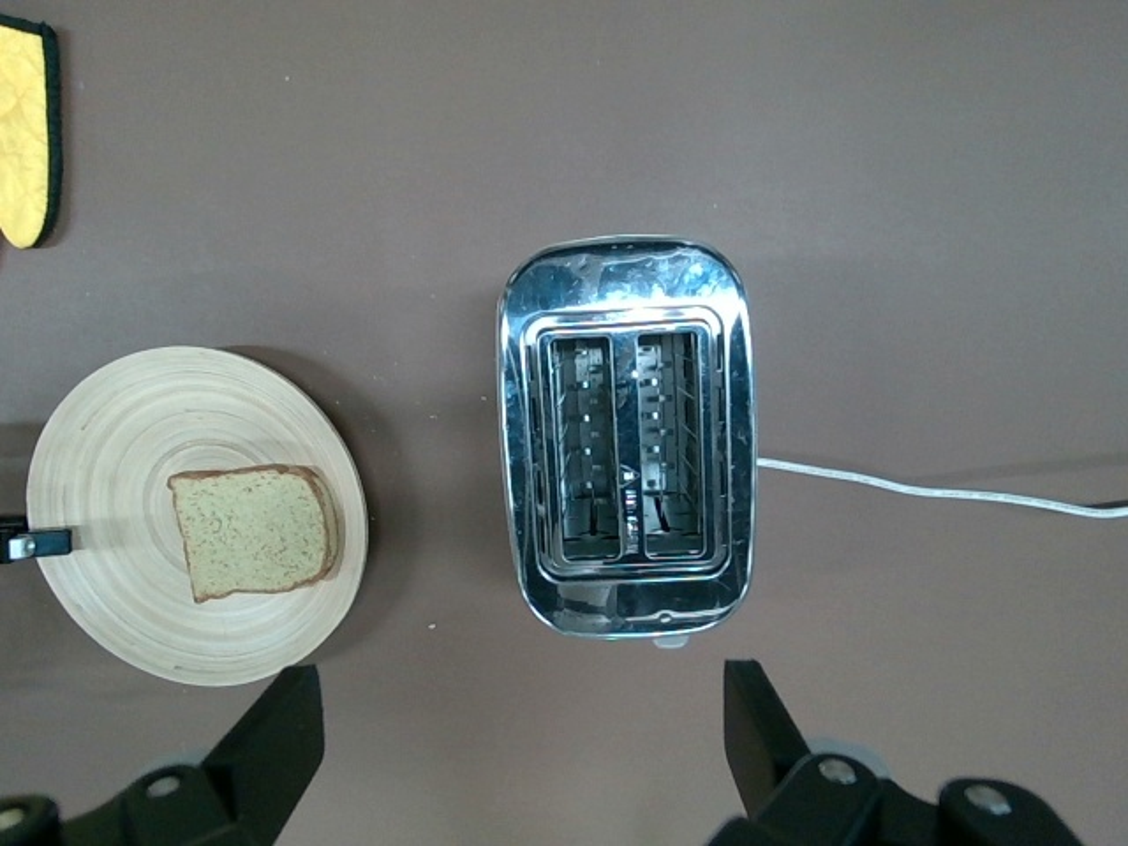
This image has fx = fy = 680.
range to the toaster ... 0.418 metres
